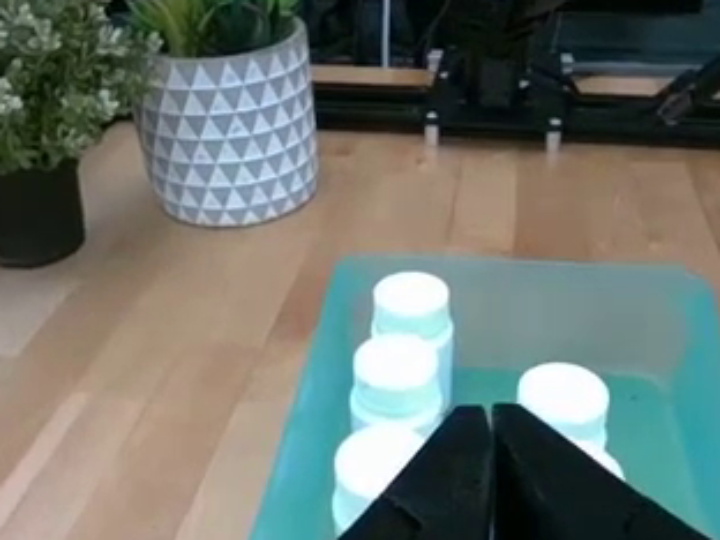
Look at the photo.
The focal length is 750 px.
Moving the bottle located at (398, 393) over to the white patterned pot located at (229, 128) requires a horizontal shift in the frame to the left.
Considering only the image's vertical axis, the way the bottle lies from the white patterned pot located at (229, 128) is down.
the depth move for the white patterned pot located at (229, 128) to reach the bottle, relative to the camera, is closer
